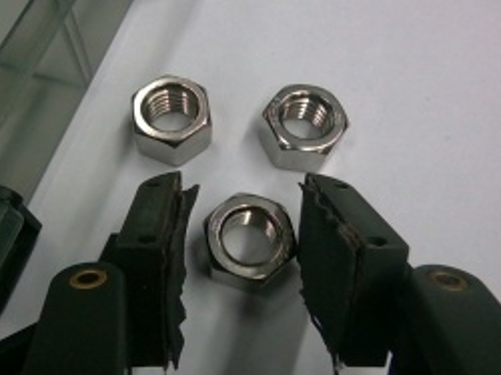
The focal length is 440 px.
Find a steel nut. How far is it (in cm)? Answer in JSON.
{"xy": [247, 269], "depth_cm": 9.9}
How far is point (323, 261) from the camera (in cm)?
8.2
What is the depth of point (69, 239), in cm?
11.4
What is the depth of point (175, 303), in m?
0.082
